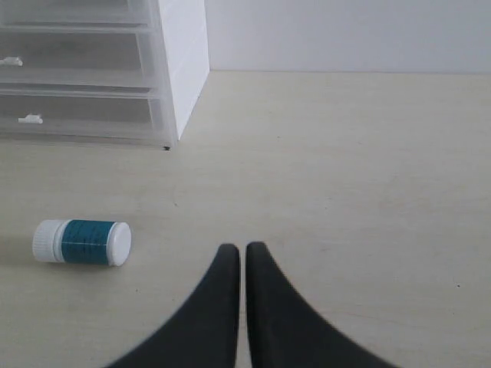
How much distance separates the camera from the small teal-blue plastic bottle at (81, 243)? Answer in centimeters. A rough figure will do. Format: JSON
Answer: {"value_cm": 31}
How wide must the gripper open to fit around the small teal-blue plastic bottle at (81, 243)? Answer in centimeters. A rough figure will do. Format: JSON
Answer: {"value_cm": 4}
